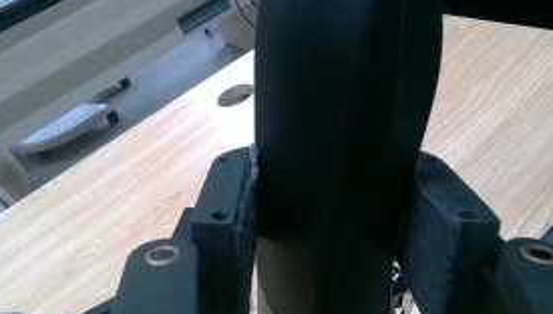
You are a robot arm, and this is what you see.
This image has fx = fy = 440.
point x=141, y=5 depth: 5 ft
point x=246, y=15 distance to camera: 6 ft
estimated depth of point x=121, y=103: 7 ft
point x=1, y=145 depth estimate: 5 ft
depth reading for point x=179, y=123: 2 ft
